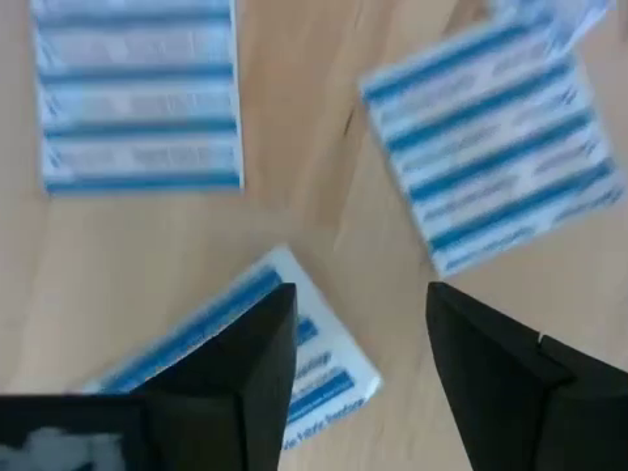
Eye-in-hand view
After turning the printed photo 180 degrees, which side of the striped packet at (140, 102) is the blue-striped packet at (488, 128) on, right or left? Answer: Left.
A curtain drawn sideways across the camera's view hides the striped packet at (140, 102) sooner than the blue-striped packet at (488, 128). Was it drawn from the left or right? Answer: Left.
